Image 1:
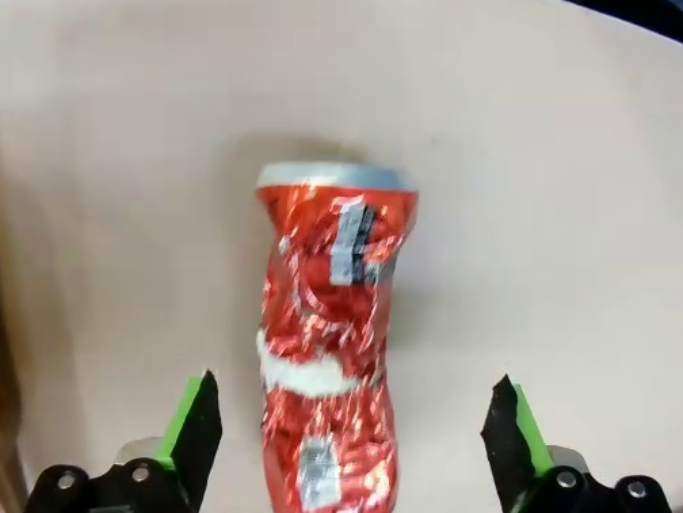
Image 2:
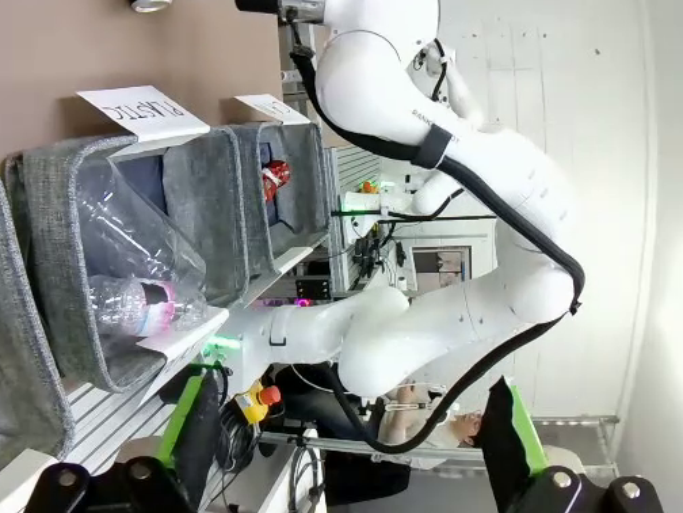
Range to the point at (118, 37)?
Roughly 501 mm
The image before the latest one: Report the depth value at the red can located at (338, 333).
Roughly 139 mm
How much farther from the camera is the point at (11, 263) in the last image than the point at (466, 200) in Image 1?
97 mm
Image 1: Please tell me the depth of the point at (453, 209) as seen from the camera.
Roughly 184 mm
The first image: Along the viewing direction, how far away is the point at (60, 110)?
Roughly 150 mm
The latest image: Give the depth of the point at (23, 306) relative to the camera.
Roughly 287 mm
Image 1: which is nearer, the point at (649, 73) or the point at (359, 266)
The point at (359, 266)
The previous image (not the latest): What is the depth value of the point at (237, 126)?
Roughly 164 mm
